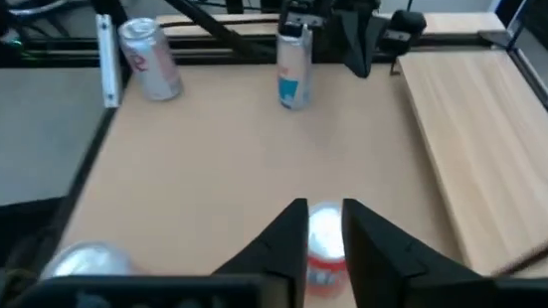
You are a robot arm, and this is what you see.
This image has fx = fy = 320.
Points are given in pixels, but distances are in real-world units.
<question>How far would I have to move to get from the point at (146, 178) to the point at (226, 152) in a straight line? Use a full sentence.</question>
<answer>The straight-line distance between the point at (146, 178) and the point at (226, 152) is 12.5 centimetres.</answer>
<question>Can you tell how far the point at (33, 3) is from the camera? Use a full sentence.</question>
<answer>The point at (33, 3) lies at roughly 254.7 centimetres from the camera.</answer>
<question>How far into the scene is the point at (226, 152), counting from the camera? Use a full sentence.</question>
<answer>From the lens, the point at (226, 152) is about 52.4 centimetres away.</answer>
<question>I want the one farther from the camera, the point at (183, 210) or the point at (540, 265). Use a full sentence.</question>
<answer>When the point at (183, 210) and the point at (540, 265) are compared by camera distance, the farther is the point at (183, 210).</answer>
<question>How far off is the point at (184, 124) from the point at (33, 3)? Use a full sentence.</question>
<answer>Between the point at (33, 3) and the point at (184, 124), the distance is 280.2 centimetres.</answer>
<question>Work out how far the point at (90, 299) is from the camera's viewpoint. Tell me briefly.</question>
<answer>The point at (90, 299) is at a depth of 3.5 centimetres.</answer>
